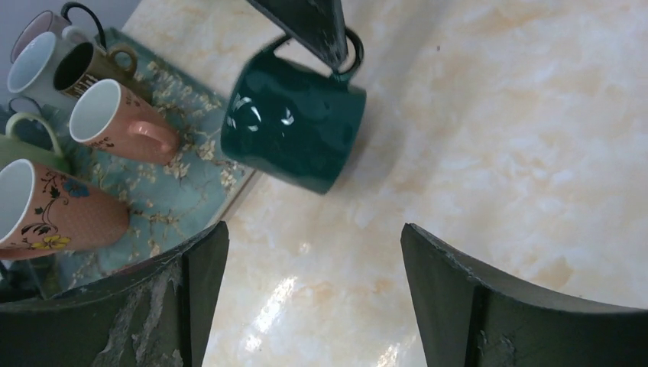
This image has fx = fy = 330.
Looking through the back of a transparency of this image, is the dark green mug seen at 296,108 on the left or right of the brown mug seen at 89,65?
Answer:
left
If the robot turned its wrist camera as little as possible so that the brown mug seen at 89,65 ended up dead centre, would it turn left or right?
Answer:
left
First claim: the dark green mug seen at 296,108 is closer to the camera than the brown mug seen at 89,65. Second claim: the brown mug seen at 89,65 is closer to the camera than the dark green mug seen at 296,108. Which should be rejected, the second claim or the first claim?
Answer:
the second claim
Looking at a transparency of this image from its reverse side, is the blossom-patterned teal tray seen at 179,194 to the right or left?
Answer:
right
